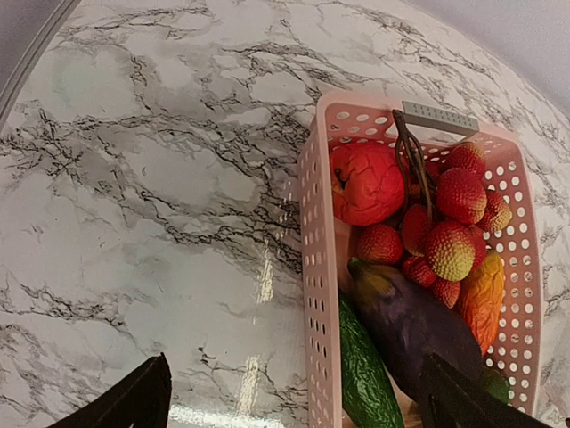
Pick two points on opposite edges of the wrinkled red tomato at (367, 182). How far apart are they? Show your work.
Real span ≈ 6.0 cm
Edges: (365, 142), (371, 225)
Apparent span = √((371 − 365)² + (225 − 142)²) = 83 px
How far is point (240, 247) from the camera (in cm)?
22.8
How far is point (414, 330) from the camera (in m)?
0.18
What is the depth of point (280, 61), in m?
0.27
